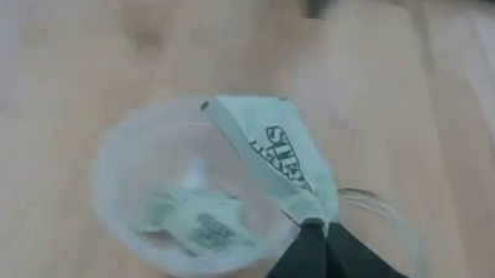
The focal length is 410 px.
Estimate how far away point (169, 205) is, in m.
0.24
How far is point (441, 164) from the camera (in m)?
0.32
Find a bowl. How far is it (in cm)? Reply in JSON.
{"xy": [115, 173], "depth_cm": 20.4}
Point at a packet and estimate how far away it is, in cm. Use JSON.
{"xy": [268, 153], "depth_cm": 11.4}
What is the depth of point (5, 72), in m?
0.28
